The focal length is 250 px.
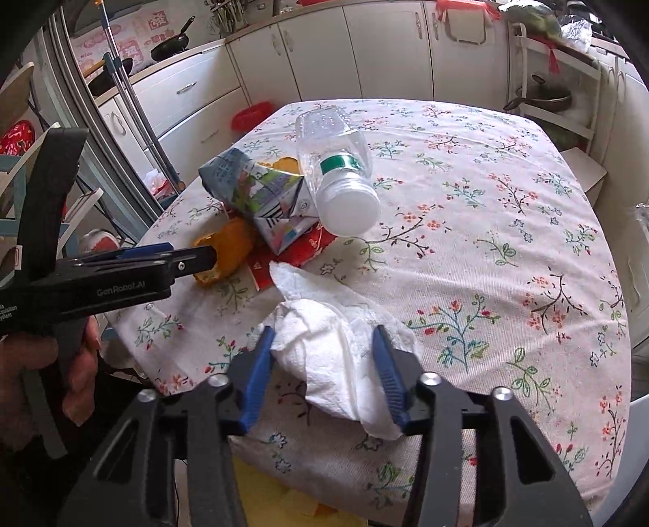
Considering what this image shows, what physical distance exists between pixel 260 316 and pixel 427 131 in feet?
0.958

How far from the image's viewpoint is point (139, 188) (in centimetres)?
50.2

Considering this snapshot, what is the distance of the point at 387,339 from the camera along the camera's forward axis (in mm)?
104

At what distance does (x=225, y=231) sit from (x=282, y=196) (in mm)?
53

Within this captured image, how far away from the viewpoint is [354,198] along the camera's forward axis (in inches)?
5.63

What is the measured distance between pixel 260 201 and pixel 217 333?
0.090 m

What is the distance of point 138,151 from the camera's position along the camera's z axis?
0.815 m

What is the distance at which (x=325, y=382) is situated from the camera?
99 millimetres

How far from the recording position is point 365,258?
165mm

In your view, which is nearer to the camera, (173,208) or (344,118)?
(344,118)

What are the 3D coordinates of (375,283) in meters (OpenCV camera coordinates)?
(0.031, 0.007, 0.151)

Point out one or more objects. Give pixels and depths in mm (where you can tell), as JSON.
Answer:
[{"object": "crumpled white tissue", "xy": [337, 357], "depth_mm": 108}, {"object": "clear plastic bottle", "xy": [337, 170]}]

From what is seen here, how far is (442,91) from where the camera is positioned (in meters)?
0.839

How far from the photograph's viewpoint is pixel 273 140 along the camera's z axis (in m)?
0.332

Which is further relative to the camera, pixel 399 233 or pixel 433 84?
pixel 433 84

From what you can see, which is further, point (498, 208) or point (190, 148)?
point (190, 148)

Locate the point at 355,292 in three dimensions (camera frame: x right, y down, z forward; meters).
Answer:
(0.019, 0.012, 0.149)

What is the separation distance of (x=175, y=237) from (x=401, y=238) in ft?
0.736
